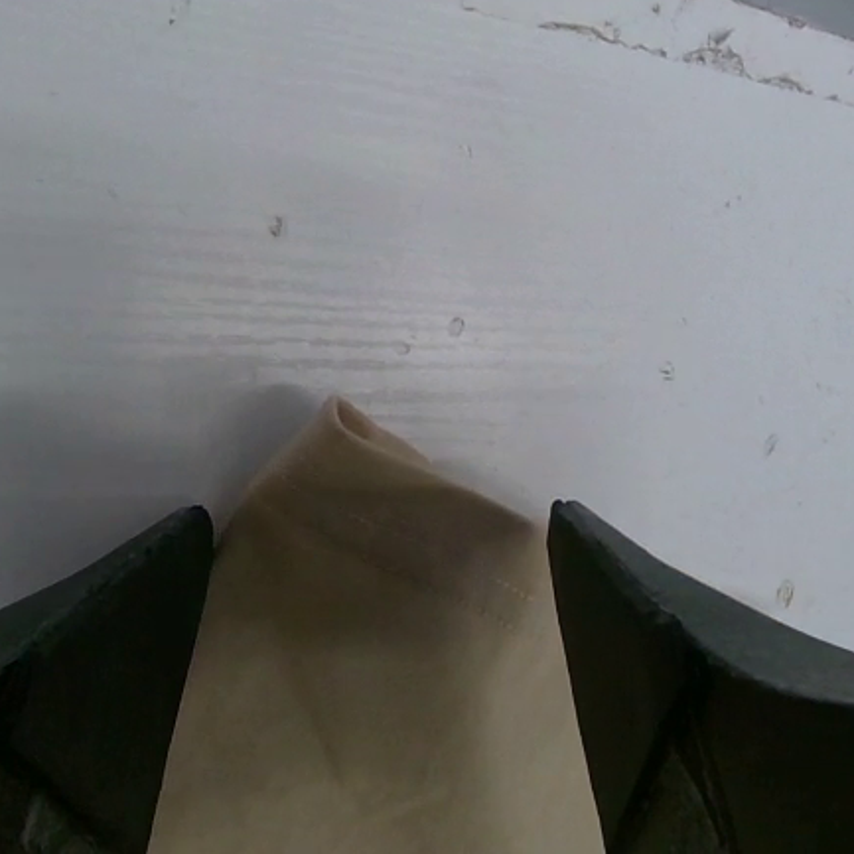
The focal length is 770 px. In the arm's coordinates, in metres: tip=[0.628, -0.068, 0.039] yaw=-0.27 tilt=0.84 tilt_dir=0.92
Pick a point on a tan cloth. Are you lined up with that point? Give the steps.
Tan cloth: pixel (375, 707)
Going straight down, the gripper lands at: (365, 506)
Gap right in the image: about 0.004 m
Gap up in the image: about -0.046 m
Image right, in the arm's axes = (cos(yaw), sin(yaw)) = (cos(-0.27), sin(-0.27)) = (0.964, -0.267)
Image up, in the arm's axes = (-sin(yaw), cos(yaw)) = (0.267, 0.964)
Move = gap right * image right + gap up * image up = 0.004 * (0.964, -0.267) + (-0.046) * (0.267, 0.964) = (-0.008, -0.045) m
New position = tip + move = (0.628, -0.068) + (-0.008, -0.045) = (0.620, -0.113) m
Distance to move = sqrt((-0.008)^2 + (-0.045)^2) = 0.046 m
Lined up (within 0.02 m)? 0.046 >= 0.02, so no
